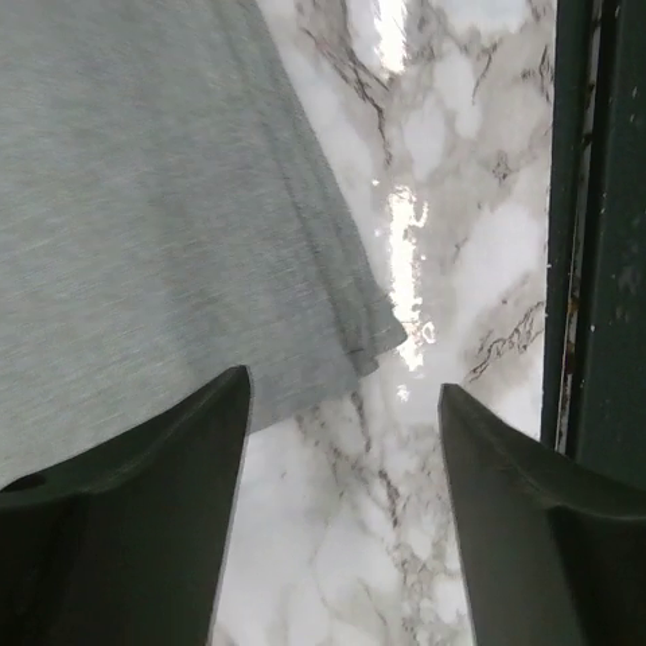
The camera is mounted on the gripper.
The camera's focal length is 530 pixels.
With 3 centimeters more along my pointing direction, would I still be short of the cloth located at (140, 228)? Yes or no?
yes
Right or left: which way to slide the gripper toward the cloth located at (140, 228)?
Left, judging by the image.
